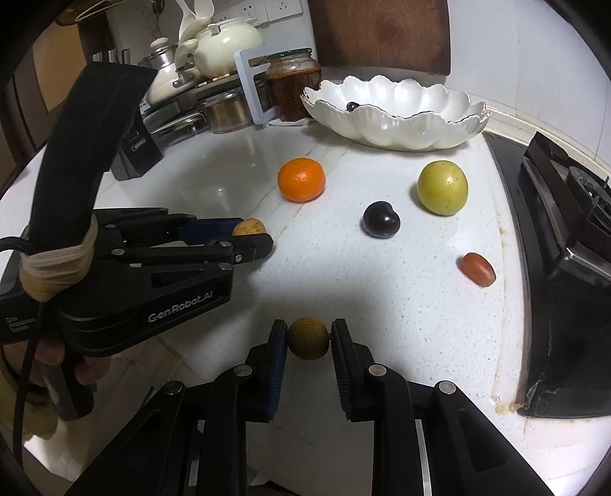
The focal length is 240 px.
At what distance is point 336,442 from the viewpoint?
0.319 ft

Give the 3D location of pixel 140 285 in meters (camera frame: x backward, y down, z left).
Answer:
(-0.071, 0.009, 0.063)

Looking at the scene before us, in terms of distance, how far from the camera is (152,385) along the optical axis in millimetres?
128

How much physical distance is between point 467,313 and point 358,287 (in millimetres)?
78

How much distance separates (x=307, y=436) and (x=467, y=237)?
0.185 m

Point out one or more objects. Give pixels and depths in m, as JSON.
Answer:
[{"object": "darker longan", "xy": [307, 338], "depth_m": 0.108}]

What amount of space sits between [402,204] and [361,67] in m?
0.380

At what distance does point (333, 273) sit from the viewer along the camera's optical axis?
165 mm

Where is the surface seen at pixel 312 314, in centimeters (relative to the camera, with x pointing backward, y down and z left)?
(-14.9, 3.3, -0.2)

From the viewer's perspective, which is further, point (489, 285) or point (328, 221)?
point (328, 221)

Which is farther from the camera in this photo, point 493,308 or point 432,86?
point 432,86

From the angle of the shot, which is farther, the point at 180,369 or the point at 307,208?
the point at 307,208

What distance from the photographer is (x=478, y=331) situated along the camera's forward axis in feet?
0.384

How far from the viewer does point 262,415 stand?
0.061m

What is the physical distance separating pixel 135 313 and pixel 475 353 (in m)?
0.171

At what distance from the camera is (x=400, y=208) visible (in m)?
0.196

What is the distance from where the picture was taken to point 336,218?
200 millimetres

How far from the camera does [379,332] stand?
0.436 ft
